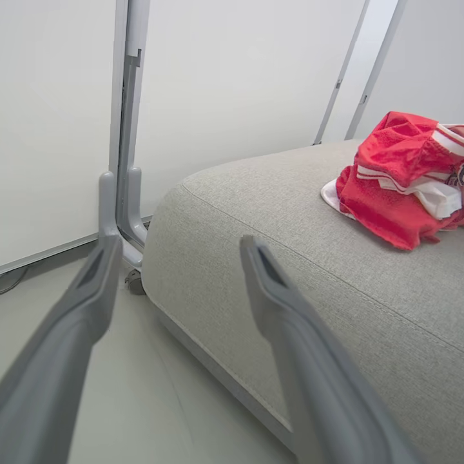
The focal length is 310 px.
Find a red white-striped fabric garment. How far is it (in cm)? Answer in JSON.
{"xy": [425, 182], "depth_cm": 36.4}
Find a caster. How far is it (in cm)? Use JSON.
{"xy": [132, 279], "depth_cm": 73.5}
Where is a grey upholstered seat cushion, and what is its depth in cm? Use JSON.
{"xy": [447, 314], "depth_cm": 30.2}
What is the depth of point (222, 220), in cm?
44.2
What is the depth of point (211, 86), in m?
0.850
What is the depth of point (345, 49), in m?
1.304
